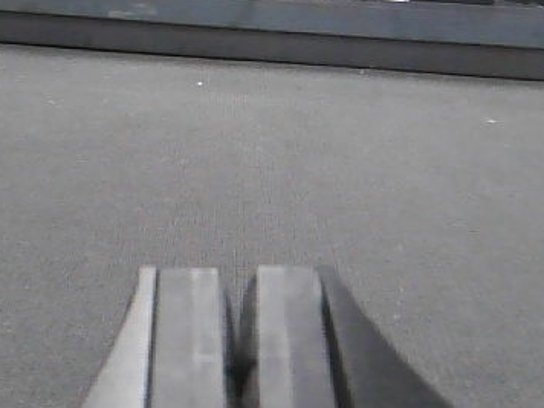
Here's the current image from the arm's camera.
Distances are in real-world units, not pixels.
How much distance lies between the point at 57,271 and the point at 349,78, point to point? Roughly 0.495 m
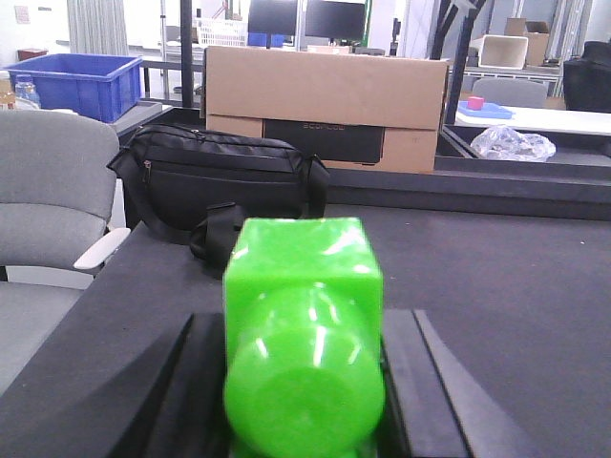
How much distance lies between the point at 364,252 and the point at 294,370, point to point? Roughly 0.029 m
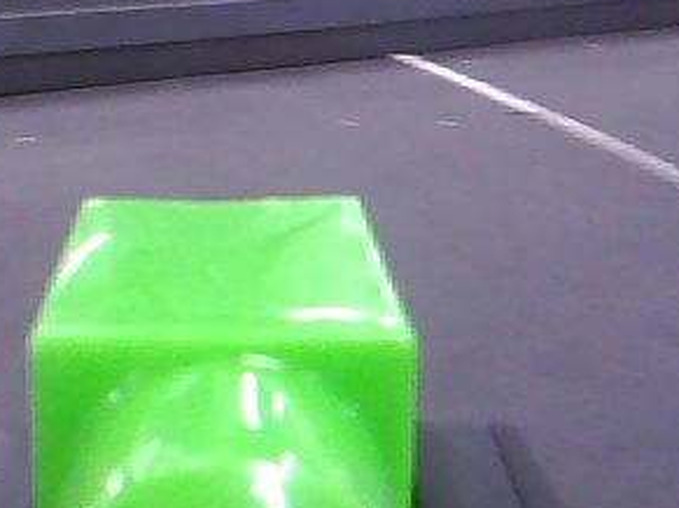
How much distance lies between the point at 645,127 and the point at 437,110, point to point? Roughly 0.208 m
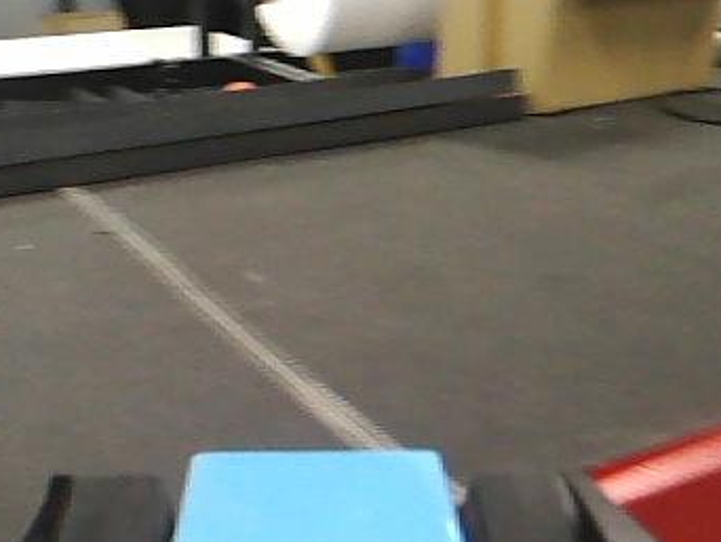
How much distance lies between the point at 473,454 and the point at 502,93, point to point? Roughly 0.982 m
